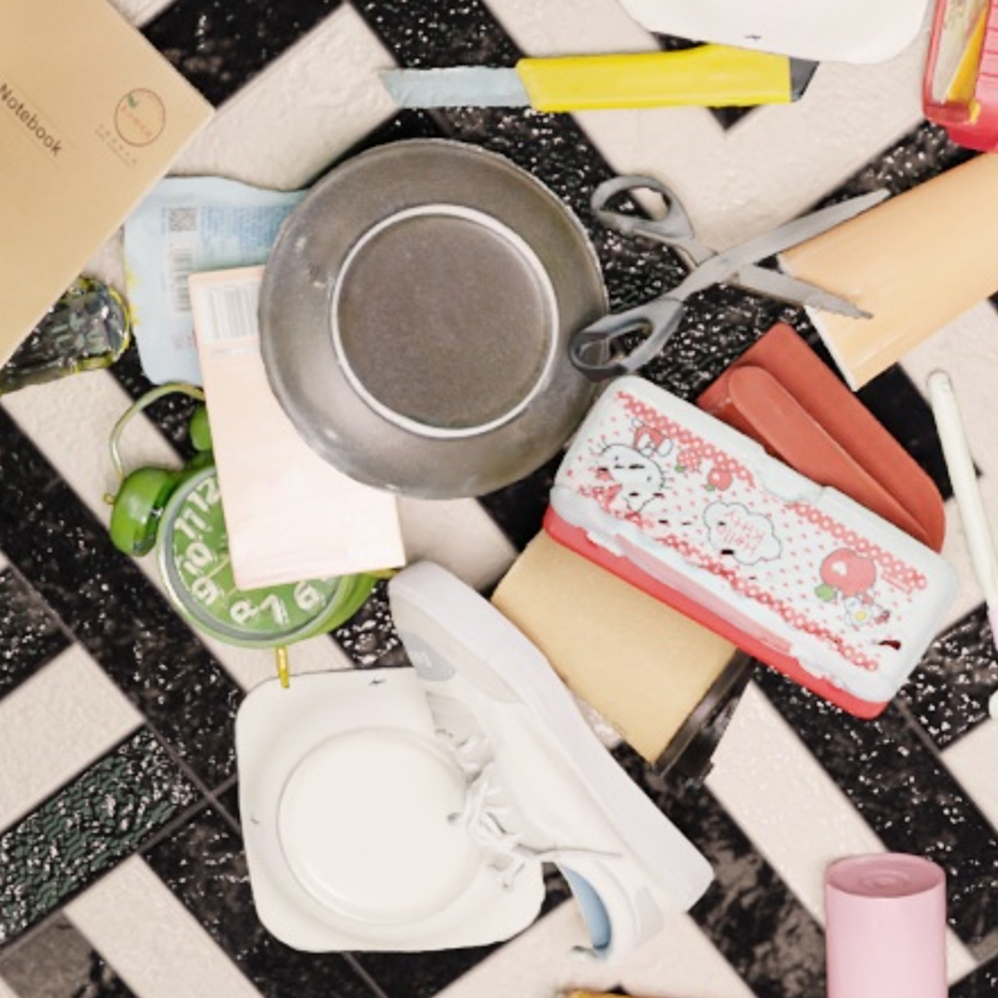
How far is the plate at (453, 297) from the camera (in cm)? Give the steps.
Edge pixels: (432, 139), (432, 499)
True size parallel to the image plane ~ 17.7 cm
Size in pixels = 499 - 139 = 360 px
Focal length ~ 2080 px
Distance from the camera = focal length * true size / size in pixels = 2080 * 17.7 / 360 = 102.3 cm
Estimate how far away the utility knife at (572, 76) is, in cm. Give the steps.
Edge pixels: (383, 88), (813, 74)
True size parallel to the image plane ~ 21.6 cm
Size in pixels = sqrt((813 - 383)**2 + (88 - 74)**2) = 430 px
Distance from the camera = focal length * true size / size in pixels = 2080 * 21.6 / 430 = 104.5 cm
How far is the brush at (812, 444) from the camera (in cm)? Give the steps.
Edge pixels: (741, 354), (937, 549)
True size parallel to the image plane ~ 14.1 cm
Size in pixels = sqrt((937 - 741)**2 + (549 - 354)**2) = 276 px
Distance from the camera = focal length * true size / size in pixels = 2080 * 14.1 / 276 = 106.3 cm
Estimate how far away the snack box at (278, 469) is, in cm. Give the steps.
Edge pixels: (263, 266), (316, 580)
True size parallel to the image plane ~ 15.7 cm
Size in pixels = sqrt((316 - 263)**2 + (580 - 266)**2) = 318 px
Distance from the camera = focal length * true size / size in pixels = 2080 * 15.7 / 318 = 102.7 cm
